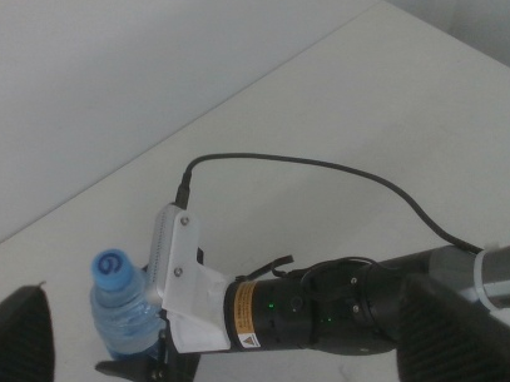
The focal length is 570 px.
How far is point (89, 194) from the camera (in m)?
0.717
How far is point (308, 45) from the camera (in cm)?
84.8
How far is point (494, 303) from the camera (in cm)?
34.9
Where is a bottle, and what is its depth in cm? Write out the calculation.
Location: (119, 302)
Endpoints: (92, 310), (147, 296)
Span in pixels = sqrt((147 - 92)^2 + (310 - 296)^2) = 57 px
Real span ≈ 4.5 cm
Distance = focal length * real span / span in pixels = 570 * 4.5 / 57 = 45.0 cm
